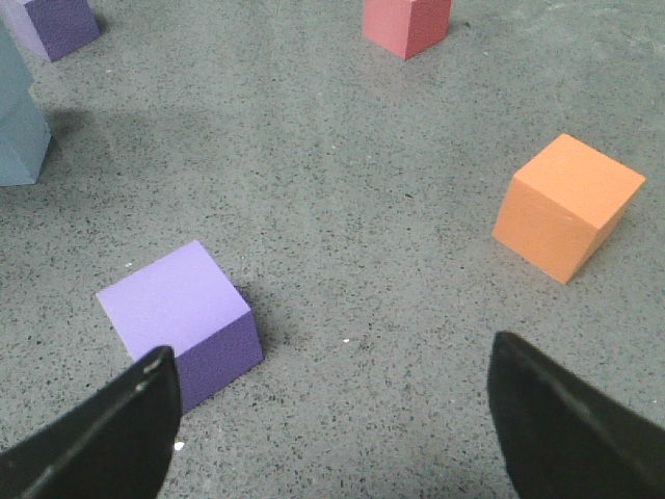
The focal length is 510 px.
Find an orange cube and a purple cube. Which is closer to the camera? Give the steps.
Orange cube: at (568, 197), depth ≈ 31.5 cm
Purple cube: at (181, 304), depth ≈ 27.1 cm
Depths: 27.1 < 31.5
Closer: purple cube
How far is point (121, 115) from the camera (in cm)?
45.8
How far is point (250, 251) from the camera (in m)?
0.37
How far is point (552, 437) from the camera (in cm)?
8.7
